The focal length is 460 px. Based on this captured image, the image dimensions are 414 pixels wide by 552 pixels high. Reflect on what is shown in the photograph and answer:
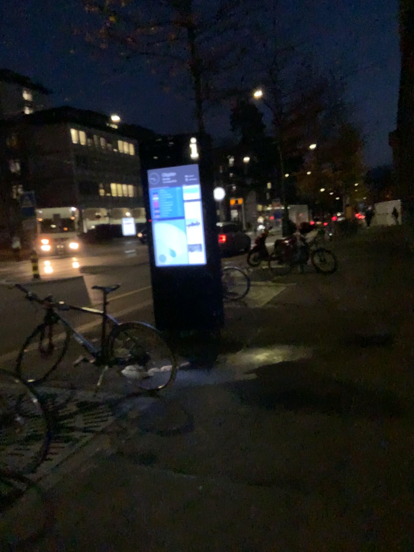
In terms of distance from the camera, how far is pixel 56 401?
3908 mm

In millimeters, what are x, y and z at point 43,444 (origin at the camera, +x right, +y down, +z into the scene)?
(-1119, 1196, 3176)

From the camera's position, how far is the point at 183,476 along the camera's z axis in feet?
8.84

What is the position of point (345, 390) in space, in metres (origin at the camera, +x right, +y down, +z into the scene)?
(1.17, 1.01, 3.90)

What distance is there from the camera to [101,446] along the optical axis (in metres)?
3.12

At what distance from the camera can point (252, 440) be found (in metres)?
3.11

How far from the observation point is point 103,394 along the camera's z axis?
4.03 m

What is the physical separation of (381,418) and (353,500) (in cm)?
108

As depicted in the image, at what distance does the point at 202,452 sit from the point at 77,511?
85 centimetres

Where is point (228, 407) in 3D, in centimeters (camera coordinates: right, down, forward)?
(18, 109, 366)

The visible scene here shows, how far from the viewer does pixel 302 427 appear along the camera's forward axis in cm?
326

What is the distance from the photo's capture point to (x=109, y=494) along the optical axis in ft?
8.40

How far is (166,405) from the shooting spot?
12.3ft

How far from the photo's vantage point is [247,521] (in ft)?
7.45

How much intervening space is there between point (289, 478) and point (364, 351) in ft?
8.44
